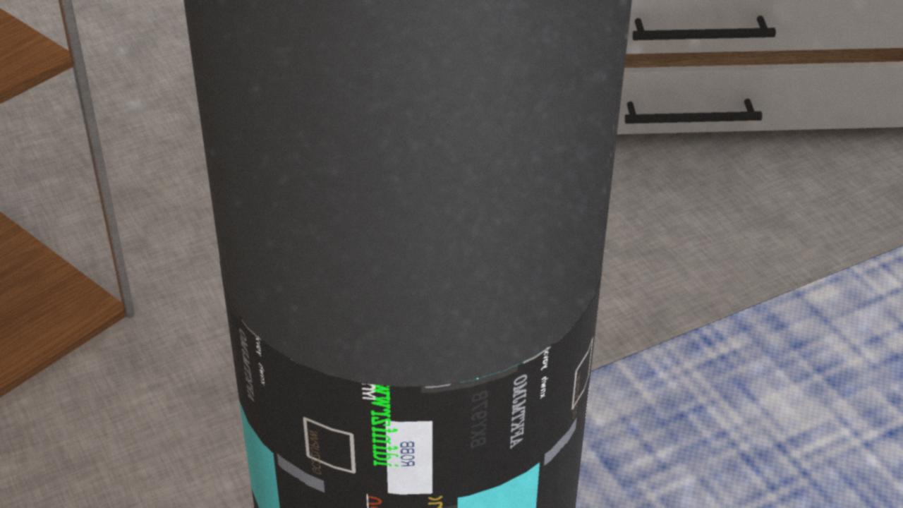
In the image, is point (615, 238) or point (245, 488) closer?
point (245, 488)

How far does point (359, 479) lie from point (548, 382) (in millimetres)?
48

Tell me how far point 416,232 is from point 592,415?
24.3 centimetres

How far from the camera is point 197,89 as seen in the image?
0.27 metres

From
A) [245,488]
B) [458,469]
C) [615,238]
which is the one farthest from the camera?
[615,238]

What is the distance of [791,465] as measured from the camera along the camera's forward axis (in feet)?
1.53

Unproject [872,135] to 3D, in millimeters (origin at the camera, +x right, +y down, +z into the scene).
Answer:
(521, -147, 1693)

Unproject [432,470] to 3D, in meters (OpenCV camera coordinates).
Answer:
(-0.004, 0.048, 0.302)

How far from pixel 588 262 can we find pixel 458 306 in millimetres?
35

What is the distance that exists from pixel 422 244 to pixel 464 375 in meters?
0.04

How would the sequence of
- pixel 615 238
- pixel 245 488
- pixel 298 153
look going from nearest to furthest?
pixel 298 153 < pixel 245 488 < pixel 615 238

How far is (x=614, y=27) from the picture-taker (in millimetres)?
252

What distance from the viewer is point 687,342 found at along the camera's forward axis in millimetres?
511

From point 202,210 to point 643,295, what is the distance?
1.678 feet

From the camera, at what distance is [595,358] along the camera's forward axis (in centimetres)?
140.3

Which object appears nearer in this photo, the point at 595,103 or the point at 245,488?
the point at 595,103

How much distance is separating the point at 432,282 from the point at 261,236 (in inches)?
1.40

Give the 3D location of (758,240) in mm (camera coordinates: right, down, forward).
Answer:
(346, -16, 1543)

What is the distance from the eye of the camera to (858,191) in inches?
63.39

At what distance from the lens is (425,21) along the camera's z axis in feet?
0.75

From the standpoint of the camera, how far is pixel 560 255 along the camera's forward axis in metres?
0.28

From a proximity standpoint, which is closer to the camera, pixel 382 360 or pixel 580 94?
pixel 580 94

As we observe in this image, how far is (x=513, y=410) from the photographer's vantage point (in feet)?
0.98
